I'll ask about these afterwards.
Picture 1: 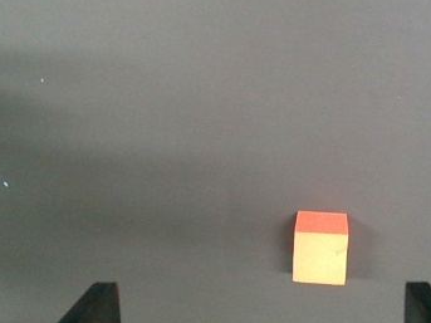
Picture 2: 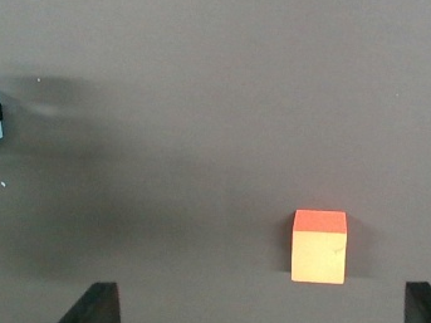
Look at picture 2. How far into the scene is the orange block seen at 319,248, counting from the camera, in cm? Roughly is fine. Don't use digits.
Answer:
fifty-six centimetres
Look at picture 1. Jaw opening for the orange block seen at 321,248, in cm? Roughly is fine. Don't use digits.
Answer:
six centimetres
